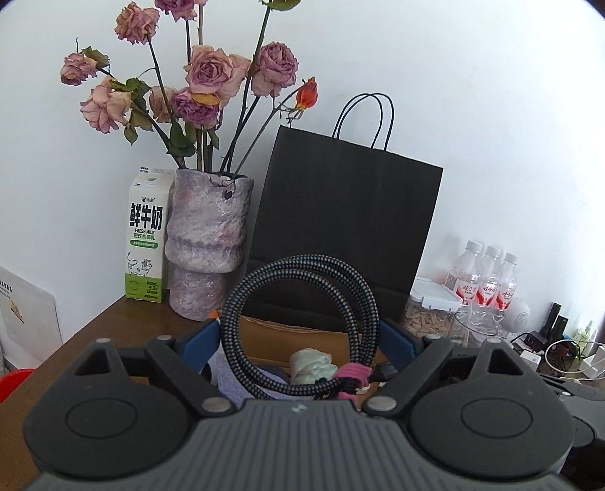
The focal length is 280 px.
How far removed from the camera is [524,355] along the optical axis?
0.448 metres

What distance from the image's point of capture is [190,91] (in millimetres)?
262

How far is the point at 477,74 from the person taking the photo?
42.2 cm

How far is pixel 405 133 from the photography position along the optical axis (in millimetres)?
465

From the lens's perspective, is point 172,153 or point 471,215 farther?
point 471,215

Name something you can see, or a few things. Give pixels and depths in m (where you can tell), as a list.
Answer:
- milk carton (146, 242): 0.421 m
- coiled black braided cable (299, 325)

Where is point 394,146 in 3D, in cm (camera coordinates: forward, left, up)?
(47.2, -17.3, 19.5)

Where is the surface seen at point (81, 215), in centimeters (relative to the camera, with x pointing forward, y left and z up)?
(50.8, 50.8, 8.8)

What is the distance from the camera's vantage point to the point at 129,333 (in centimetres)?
35.3

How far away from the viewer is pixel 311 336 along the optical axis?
368 millimetres

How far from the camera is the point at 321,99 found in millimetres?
451

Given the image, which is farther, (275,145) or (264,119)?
(264,119)

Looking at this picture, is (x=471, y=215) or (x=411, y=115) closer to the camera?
(x=411, y=115)

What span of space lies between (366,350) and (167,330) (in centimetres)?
36.0

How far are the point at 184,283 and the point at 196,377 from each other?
386 mm

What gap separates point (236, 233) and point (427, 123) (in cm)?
40.3

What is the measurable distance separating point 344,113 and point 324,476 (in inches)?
20.15

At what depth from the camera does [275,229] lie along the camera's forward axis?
40.1cm
